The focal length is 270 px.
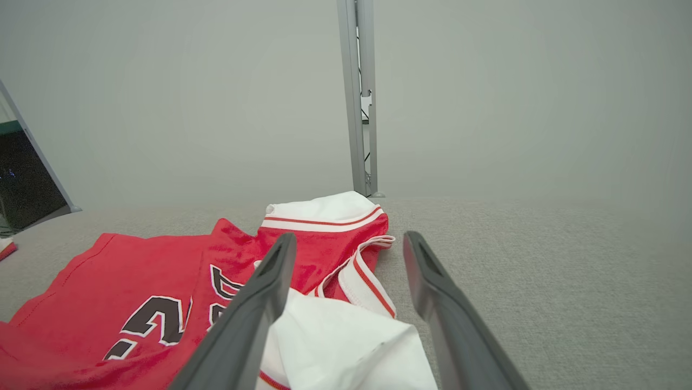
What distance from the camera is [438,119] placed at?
2.123ft

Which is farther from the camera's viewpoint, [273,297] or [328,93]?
[328,93]

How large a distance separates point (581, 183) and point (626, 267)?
0.539 metres

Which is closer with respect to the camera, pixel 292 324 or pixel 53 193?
pixel 292 324

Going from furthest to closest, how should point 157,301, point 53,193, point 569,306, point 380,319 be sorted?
point 53,193 → point 157,301 → point 569,306 → point 380,319

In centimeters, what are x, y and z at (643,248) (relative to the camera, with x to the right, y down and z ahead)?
(32.3, 5.8, 27.2)

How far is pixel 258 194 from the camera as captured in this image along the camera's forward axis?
78.8cm

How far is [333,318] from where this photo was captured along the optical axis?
165 mm

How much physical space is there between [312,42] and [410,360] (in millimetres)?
639

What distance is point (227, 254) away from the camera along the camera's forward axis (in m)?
0.271

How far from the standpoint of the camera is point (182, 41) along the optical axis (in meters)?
0.628

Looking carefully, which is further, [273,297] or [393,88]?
[393,88]

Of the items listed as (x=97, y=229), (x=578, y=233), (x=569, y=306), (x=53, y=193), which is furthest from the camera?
(x=53, y=193)

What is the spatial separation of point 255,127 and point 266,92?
9.3 cm

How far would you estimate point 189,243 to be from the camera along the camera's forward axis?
12.86 inches

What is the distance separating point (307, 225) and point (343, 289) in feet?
0.393

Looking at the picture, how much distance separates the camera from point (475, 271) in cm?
25.4

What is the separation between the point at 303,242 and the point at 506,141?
59.8cm

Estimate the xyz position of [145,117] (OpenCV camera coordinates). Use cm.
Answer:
(-54.2, -21.1, 72.1)

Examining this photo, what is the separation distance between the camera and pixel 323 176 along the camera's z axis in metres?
0.743

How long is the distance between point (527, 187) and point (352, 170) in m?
0.460

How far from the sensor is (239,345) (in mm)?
61

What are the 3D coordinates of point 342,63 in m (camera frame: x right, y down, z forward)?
(-0.003, -0.302, 0.615)
